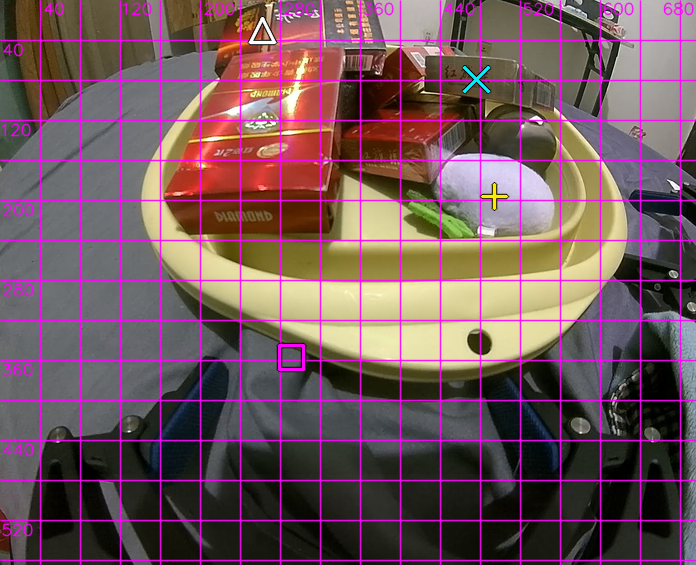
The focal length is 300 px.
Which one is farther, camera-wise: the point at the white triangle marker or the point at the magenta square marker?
point at the white triangle marker
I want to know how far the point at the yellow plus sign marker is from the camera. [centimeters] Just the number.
12.0
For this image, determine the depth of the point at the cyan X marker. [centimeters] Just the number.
12.1
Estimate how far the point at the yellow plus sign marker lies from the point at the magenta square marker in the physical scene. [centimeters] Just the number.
10.7
